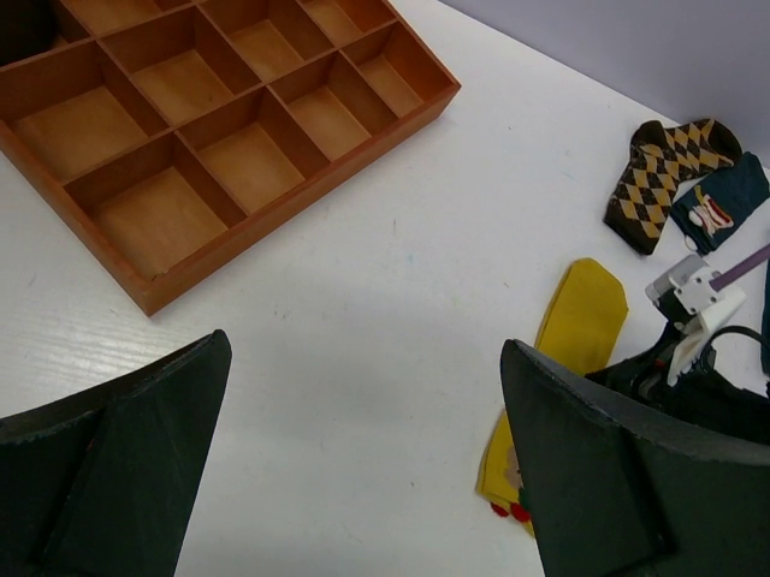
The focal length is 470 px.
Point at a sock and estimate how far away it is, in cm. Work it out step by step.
Location: (717, 204)
Edges: (707, 178), (741, 222)
Apparent span = √((741 − 707)² + (222 − 178)²) = 56 px
Actual span ≈ 7.5 cm
Distance from the camera = focal length × actual span / apparent span = 470 × 7.5 / 56 = 62.9 cm
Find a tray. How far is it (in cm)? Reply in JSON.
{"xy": [177, 126], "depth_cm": 33.5}
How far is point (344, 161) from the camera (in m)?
0.38
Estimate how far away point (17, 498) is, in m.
0.06
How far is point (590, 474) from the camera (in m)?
0.09
